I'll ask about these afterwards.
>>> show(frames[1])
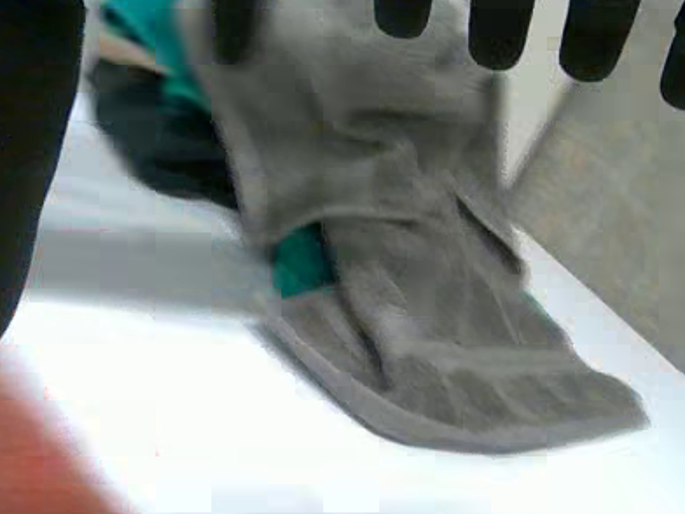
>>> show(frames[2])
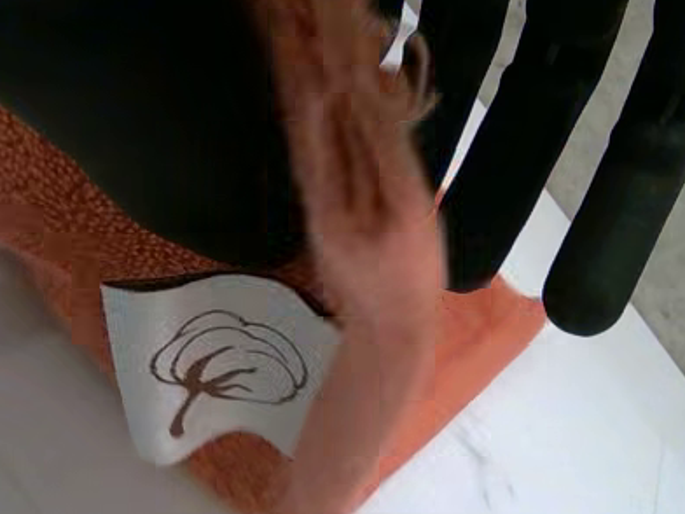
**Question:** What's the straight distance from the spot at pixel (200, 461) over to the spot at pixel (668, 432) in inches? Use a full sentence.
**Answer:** Between the spot at pixel (200, 461) and the spot at pixel (668, 432), the distance is 15.6 inches.

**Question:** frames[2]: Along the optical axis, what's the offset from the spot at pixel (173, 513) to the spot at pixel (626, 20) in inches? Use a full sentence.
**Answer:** The range offset of the spot at pixel (626, 20) beyond the spot at pixel (173, 513) is 15.5 inches.

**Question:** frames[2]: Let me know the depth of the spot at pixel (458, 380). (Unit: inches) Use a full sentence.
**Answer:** The estimated depth of the spot at pixel (458, 380) from the camera is 11.4 inches.

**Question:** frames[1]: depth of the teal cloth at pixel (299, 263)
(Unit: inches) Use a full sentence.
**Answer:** The distance between the lens and the teal cloth at pixel (299, 263) is 18.7 inches.

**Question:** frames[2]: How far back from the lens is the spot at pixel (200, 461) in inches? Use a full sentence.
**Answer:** As far as I can tell, the spot at pixel (200, 461) is 6.8 inches from the camera.

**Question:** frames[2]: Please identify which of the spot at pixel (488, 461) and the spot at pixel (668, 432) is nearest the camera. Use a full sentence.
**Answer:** The spot at pixel (488, 461) and the spot at pixel (668, 432) differ in depth, and the closer of them is the spot at pixel (488, 461).

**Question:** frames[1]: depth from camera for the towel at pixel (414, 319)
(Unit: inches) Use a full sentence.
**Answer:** The towel at pixel (414, 319) appears at a camera distance of 18.4 inches.

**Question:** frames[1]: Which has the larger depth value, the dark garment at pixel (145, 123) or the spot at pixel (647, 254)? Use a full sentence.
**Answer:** Between the dark garment at pixel (145, 123) and the spot at pixel (647, 254), the object deeper in the scene is the spot at pixel (647, 254).

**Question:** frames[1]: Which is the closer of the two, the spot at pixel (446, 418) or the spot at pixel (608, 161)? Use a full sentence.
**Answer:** Weighing the spot at pixel (446, 418) against the spot at pixel (608, 161) for camera distance, the nearer is the spot at pixel (446, 418).

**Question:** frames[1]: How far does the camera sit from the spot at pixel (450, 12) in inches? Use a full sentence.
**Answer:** The depth at the spot at pixel (450, 12) is 19.7 inches.

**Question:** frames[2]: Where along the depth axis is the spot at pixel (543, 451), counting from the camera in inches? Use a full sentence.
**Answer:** Measured from the camera, the spot at pixel (543, 451) is 12.3 inches away.

